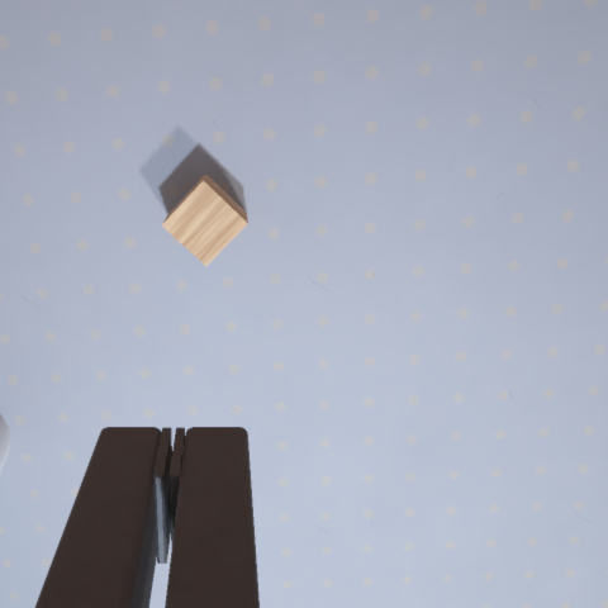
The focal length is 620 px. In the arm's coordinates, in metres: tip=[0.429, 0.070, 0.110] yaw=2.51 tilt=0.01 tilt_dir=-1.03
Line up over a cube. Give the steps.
Cube: at (205, 221)
Going straight down, the gripper lands at: (211, 243)
Offset right in the image ≈ -0.002 m
Offset up in the image ≈ 0.012 m
Image right, in the arm's axes = (cos(yaw), sin(yaw)) = (cos(2.51), sin(2.51)) = (-0.807, 0.590)
Image up, in the arm's axes = (-sin(yaw), cos(yaw)) = (-0.590, -0.807)
Move = offset right · image right + offset up · image up = -0.002 · (-0.807, 0.590) + 0.012 · (-0.590, -0.807) = (-0.005, -0.011) m
Goal = tip + move = (0.429, 0.070) + (-0.005, -0.011) = (0.424, 0.059) m
Distance to move = √((-0.005)² + (-0.011)²) = 0.012 m
Already lined up (within 0.02 m)? 0.012 < 0.02, so yes
